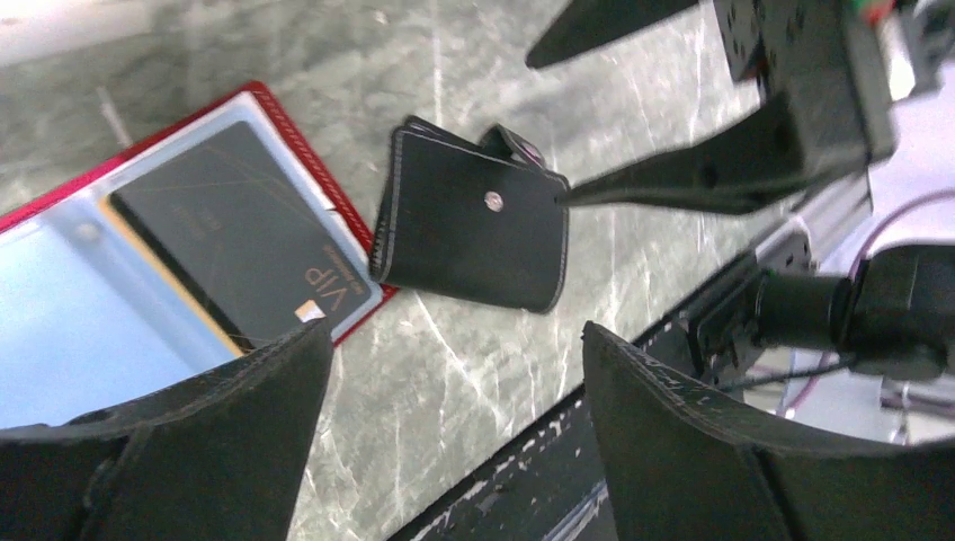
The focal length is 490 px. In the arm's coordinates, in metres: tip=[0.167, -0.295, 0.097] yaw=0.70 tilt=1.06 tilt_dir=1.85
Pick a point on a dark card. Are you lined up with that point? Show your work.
Dark card: at (216, 211)
Spot straight below the gripper: (360, 317)
Offset right in the picture ≈ -0.057 m
Offset up in the picture ≈ 0.040 m
Picture right, in the arm's axes = (cos(yaw), sin(yaw)) = (cos(0.70), sin(0.70)) = (0.765, 0.644)
Picture up, in the arm's axes = (-sin(yaw), cos(yaw)) = (-0.644, 0.765)
Move = offset right × picture right + offset up × picture up = -0.057 × (0.765, 0.644) + 0.040 × (-0.644, 0.765) = (-0.069, -0.006) m
Goal = tip + move = (0.167, -0.295) + (-0.069, -0.006) = (0.098, -0.301) m
Length of the move = √((-0.069)² + (-0.006)²) = 0.069 m
Lined up (within 0.02 m)? 0.069 ≥ 0.02, so no
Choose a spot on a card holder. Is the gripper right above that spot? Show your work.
Card holder: at (472, 220)
Spot straight below the gripper: (360, 317)
Offset right in the picture ≈ 0.045 m
Offset up in the picture ≈ 0.044 m
Picture right, in the arm's axes = (cos(yaw), sin(yaw)) = (cos(0.70), sin(0.70)) = (0.765, 0.644)
Picture up, in the arm's axes = (-sin(yaw), cos(yaw)) = (-0.644, 0.765)
Move = offset right × picture right + offset up × picture up = 0.045 × (0.765, 0.644) + 0.044 × (-0.644, 0.765) = (0.006, 0.063) m
Goal = tip + move = (0.167, -0.295) + (0.006, 0.063) = (0.173, -0.232) m
Length of the move = √(0.006² + 0.063²) = 0.063 m
Lined up (within 0.02 m)? 0.063 ≥ 0.02, so no
